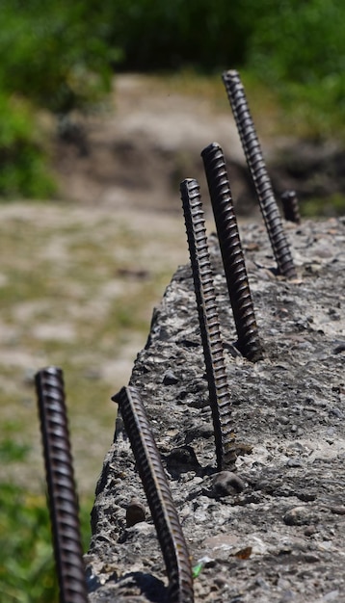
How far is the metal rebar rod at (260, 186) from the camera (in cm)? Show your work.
Edge pixels: (229, 70), (289, 278)
Actual size ~ 20.0 cm
Size in pixels = sqrt((289 - 229)**2 + (278 - 70)**2) = 216 px
Focal length ~ 3410 px
Distance = focal length * actual size / size in pixels = 3410 * 20.0 / 216 = 315.7 cm
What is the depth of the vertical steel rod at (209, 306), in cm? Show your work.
Edge pixels: (189, 178), (228, 469)
Actual size ~ 23.9 cm
Size in pixels = sqrt((228 - 189)**2 + (469 - 178)**2) = 294 px
Distance = focal length * actual size / size in pixels = 3410 * 23.9 / 294 = 277.2 cm
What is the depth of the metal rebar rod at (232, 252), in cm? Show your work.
Edge pixels: (209, 145), (252, 361)
Actual size ~ 18.8 cm
Size in pixels = sqrt((252 - 209)**2 + (361 - 145)**2) = 220 px
Distance = focal length * actual size / size in pixels = 3410 * 18.8 / 220 = 291.4 cm
